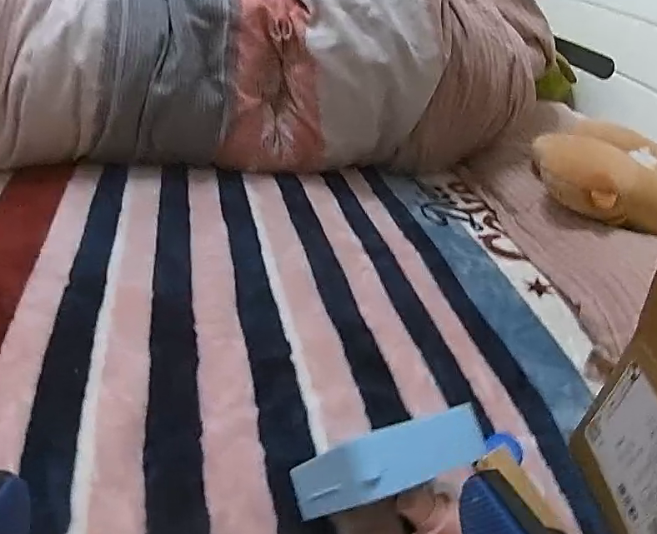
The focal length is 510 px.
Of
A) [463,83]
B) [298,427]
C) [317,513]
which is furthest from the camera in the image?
[463,83]

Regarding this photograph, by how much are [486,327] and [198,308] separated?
25.6 centimetres

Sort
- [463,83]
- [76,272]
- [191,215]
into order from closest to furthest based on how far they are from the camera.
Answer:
[76,272]
[191,215]
[463,83]

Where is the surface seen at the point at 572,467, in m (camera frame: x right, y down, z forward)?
(0.185, 0.139, 0.324)

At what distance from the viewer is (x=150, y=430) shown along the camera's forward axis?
0.879ft

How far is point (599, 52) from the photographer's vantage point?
3.186 ft

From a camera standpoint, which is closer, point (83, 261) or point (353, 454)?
point (353, 454)

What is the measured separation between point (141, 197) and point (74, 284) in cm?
17.7

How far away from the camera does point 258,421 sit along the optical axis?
11.64 inches

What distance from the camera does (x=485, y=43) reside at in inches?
24.03

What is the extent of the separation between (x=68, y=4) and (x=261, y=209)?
12.67 inches

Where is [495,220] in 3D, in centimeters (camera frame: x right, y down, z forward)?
(22.8, -6.6, 66.7)

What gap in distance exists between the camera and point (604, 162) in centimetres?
54.9

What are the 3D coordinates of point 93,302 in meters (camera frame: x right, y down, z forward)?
(-0.175, 0.025, 0.354)

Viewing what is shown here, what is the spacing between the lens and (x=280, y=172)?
25.33 inches

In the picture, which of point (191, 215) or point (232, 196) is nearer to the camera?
point (191, 215)

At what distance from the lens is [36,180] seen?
50.3cm

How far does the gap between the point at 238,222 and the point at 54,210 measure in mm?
189

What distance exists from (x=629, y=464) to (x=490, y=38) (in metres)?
0.54

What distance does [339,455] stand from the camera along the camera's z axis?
21.1 cm

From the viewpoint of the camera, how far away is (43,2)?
446mm

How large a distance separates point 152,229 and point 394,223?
27.9 centimetres

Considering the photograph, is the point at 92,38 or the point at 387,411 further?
the point at 92,38
